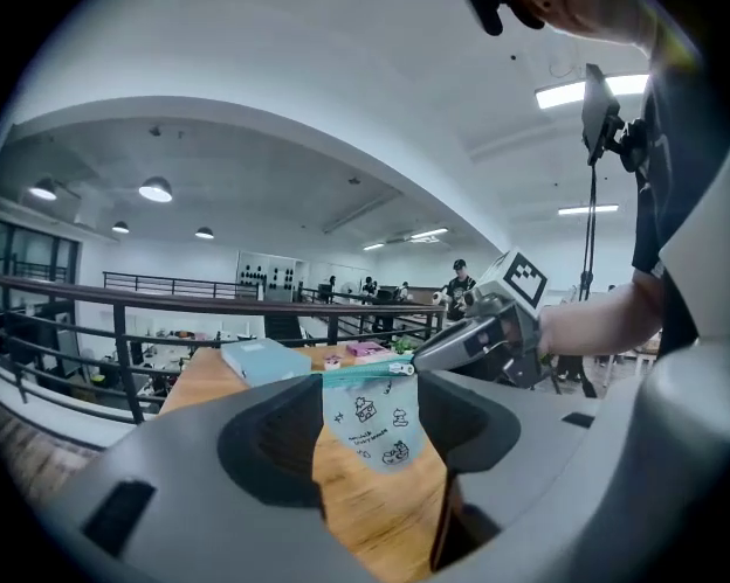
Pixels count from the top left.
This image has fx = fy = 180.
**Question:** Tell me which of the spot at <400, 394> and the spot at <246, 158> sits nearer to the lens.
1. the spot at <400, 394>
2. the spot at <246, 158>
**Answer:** 1

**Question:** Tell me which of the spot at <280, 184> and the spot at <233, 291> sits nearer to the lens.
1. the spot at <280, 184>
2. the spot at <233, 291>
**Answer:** 1

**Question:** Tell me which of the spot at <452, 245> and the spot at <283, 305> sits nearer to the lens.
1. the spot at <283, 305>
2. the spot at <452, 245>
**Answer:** 1

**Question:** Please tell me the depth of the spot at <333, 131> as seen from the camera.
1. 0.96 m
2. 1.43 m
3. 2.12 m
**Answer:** 1

